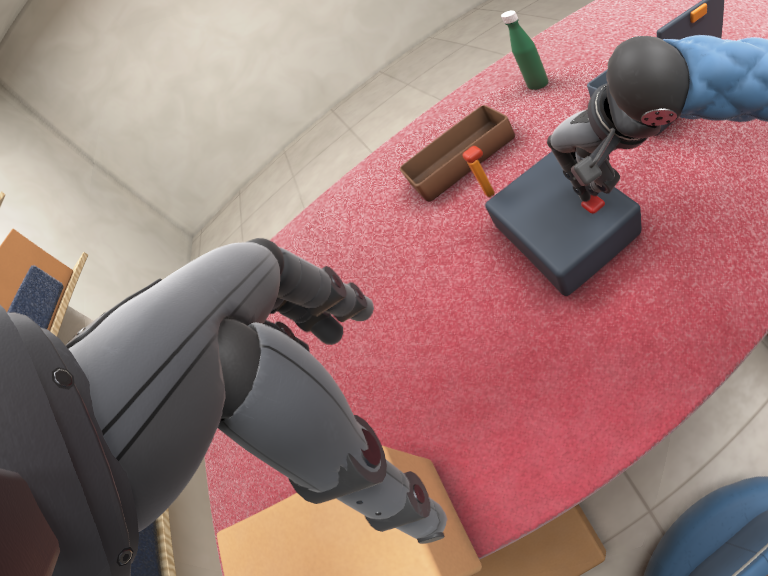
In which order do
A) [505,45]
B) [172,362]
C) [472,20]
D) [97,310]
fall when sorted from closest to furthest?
1. [172,362]
2. [97,310]
3. [505,45]
4. [472,20]

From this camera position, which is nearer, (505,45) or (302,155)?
(505,45)

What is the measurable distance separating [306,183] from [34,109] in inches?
109.67

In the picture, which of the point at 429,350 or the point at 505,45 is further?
the point at 505,45

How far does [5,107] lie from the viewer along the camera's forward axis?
1.823 meters

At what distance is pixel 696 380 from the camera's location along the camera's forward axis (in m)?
0.313

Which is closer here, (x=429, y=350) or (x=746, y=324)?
(x=746, y=324)

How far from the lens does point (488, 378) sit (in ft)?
1.528

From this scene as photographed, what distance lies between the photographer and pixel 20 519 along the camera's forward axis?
0.66 inches

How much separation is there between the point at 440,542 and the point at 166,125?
3678 mm

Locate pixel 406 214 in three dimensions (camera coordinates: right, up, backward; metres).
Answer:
(0.043, 0.140, -0.716)

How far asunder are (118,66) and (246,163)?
1.590 m

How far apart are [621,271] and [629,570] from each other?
2.986 feet

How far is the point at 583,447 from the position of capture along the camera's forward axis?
35.6cm

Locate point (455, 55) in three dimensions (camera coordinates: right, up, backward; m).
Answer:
(0.570, 1.852, -2.621)

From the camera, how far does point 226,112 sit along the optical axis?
3010mm

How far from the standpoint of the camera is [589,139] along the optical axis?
31.6 cm

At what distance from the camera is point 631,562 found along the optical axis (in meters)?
0.697

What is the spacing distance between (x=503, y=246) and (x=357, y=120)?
8.761 feet

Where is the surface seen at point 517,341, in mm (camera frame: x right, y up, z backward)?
(172, -69, -469)

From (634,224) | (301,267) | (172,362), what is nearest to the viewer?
(172,362)

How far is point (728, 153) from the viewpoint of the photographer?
0.390 meters

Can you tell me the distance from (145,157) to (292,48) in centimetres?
168.4
